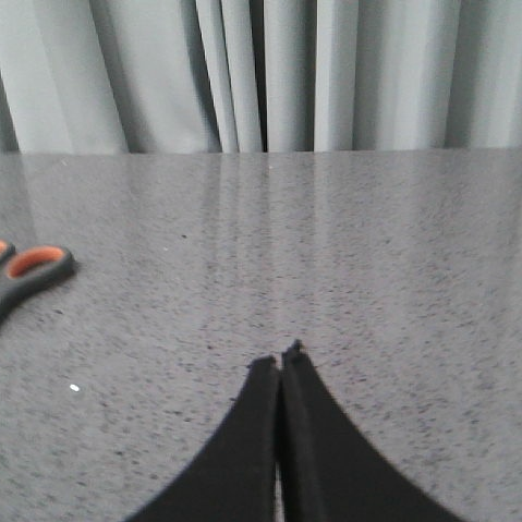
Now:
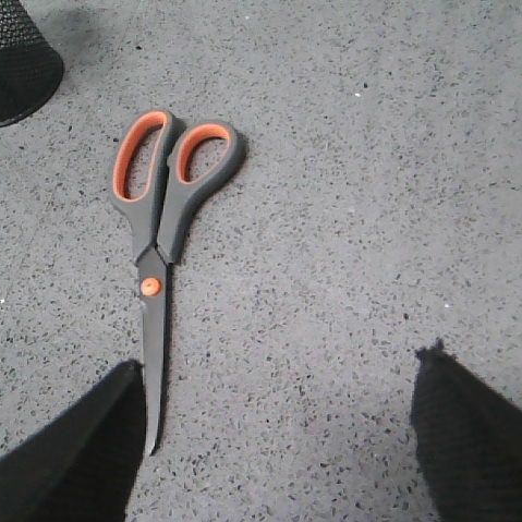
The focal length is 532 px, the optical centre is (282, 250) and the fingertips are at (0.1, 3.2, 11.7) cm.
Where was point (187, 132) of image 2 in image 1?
[23, 252]
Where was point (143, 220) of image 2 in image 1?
out of view
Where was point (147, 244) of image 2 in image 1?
out of view
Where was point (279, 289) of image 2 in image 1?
[92, 342]
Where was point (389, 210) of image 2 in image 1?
[199, 293]
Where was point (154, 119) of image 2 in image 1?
out of view
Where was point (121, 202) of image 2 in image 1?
out of view
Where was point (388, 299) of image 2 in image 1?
[195, 339]
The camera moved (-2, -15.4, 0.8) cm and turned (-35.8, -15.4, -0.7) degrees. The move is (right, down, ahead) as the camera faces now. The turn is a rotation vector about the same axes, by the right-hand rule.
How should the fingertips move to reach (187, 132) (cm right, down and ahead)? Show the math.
Same point in image 1: (23, 252)
Lens distortion: small
Without the rotation = (23, 252) rotated by (35.8, 15.4, 0.7) degrees = (153, -116)
Parallax in y = -116 - 132 = -248 px
Pixels from centre = -116 - 250 = -366 px
Depth = (focal length * move down - pixels from centre * move ahead) / parallax = (532 * (-15.4) - (-366) * 0.8) / (-248) = (-8192.8 - (-292.8)) / (-248) = -7900 / (-248) = 31.9 cm
Right of the camera = (x - centre x) * depth / focal length = (187 - 282) * 31.9 / 532 = -5.7 cm
Down from the camera = (y - centre y) * depth / focal length = (132 - 250) * 31.9 / 532 = -7.1 cm
Offset = (right, down, depth) - fingertips = (-5.7, -7.1, 31.9) - (0.1, 3.2, 11.7) = (-5.8, -10.3, 20.2) cm
If I closed now, would that point be between the fingertips? no
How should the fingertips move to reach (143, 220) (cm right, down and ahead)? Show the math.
Same point in image 1: out of view, so can't triangulate
Depth ~ 29.3 cm
Right of the camera = (x - centre x) * depth / focal length = (143 - 282) * 29.3 / 532 = -7.7 cm
Down from the camera = (y - centre y) * depth / focal length = (220 - 250) * 29.3 / 532 = -1.7 cm
Offset = (right, down, depth) - fingertips = (-7.7, -1.7, 29.3) - (0.1, 3.2, 11.7) = (-7.8, -4.9, 17.6) cm
If I closed now, would that point be between the fingertips? no
